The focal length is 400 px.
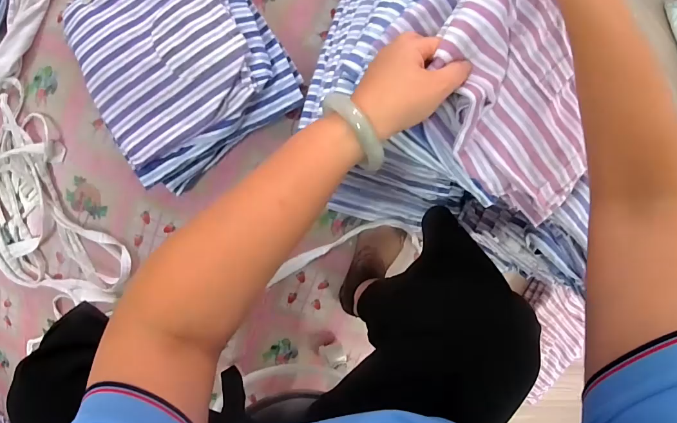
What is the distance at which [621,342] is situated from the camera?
0.185 metres

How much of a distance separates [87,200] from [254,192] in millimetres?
501

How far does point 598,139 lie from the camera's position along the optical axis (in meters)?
0.242

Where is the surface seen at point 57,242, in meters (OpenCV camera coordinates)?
(-0.507, 0.061, 0.576)

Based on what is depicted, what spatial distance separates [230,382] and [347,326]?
30.6 cm

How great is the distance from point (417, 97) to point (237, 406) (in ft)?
1.414

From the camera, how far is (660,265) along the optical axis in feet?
0.592

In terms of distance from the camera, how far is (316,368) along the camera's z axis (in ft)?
2.411

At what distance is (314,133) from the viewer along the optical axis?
0.275 meters

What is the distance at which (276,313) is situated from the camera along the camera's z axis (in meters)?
0.719

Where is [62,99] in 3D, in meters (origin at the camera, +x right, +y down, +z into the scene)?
(-0.474, -0.177, 0.529)

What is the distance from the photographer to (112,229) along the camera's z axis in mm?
599

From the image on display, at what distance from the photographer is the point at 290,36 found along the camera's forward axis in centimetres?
61.0

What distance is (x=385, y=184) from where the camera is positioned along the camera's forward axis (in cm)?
62.1

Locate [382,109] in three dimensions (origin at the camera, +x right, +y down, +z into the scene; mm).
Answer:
(30, -72, 272)
